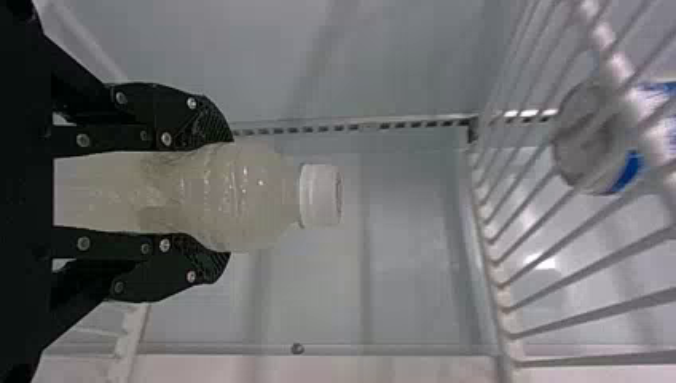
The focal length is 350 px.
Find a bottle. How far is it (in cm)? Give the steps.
Pixel: (224, 193)
Opposite edges: (70, 197), (340, 197)
Apparent size = 340 − 70 = 270 px
Real size ≈ 10.1 cm
Depth = focal length × real size / apparent size = 350 × 10.1 / 270 = 13.1 cm
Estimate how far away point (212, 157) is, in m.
0.14
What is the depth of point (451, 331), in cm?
27.2
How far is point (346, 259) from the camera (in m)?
0.30
